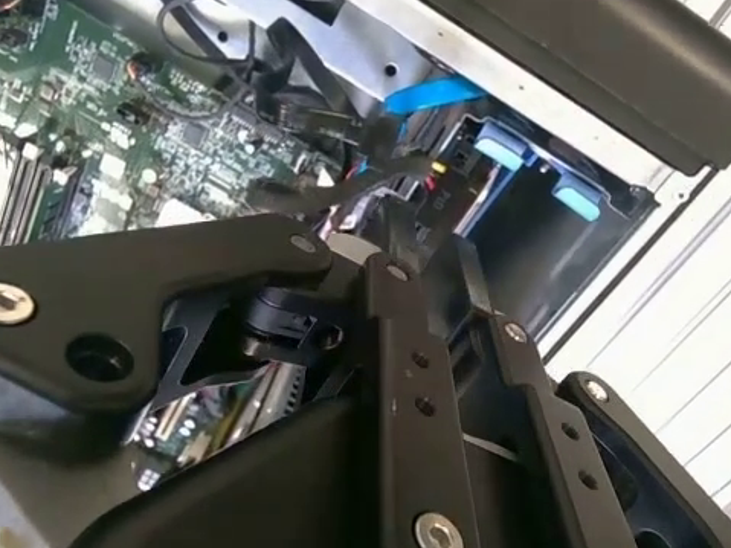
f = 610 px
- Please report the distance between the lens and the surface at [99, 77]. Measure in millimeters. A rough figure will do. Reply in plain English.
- The camera depth at the surface at [99, 77] is 344 millimeters.
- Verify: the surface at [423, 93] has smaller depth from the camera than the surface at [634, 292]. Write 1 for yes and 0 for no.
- 1
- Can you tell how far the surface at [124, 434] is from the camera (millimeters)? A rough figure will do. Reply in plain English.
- In this image, the depth of the surface at [124, 434] is roughly 71 millimeters.
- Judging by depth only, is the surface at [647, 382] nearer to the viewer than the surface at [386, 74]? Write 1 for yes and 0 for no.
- 0
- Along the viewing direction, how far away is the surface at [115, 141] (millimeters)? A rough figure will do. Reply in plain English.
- The distance between the lens and the surface at [115, 141] is 360 millimeters.
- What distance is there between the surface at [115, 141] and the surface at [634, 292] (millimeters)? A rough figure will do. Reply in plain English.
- In the real scene, the surface at [115, 141] and the surface at [634, 292] are separated by 333 millimeters, point to point.
